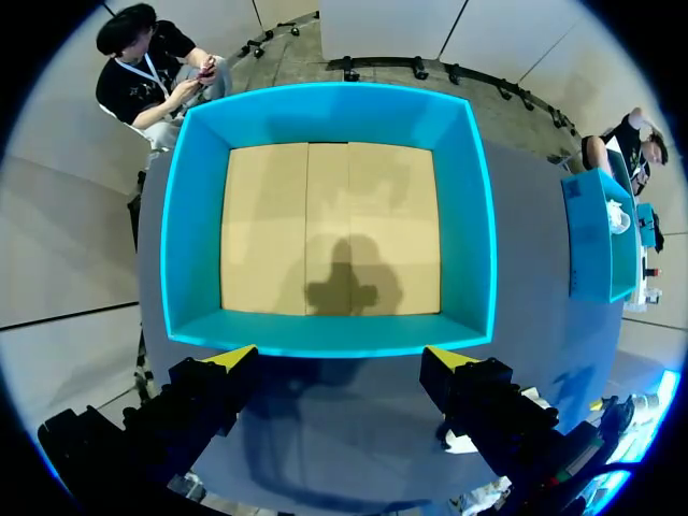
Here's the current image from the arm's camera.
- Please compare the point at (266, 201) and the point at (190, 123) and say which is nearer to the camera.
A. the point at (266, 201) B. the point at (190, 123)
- B
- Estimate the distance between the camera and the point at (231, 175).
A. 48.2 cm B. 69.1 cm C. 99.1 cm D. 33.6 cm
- D
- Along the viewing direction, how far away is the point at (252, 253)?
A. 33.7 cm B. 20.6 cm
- A
